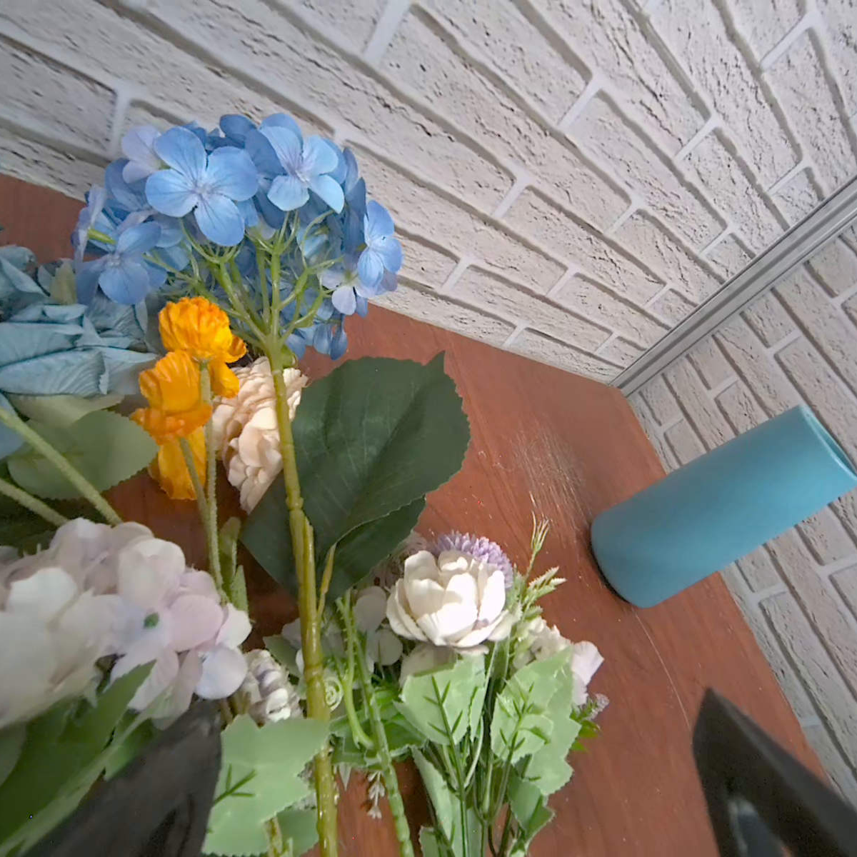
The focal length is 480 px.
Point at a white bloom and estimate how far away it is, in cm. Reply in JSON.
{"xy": [445, 605], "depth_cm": 20.8}
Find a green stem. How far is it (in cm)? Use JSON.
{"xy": [46, 513], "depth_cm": 17.7}
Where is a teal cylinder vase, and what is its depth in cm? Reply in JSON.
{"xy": [765, 480], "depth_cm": 38.5}
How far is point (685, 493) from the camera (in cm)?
42.7
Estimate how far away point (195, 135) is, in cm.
22.5
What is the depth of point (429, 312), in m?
0.558
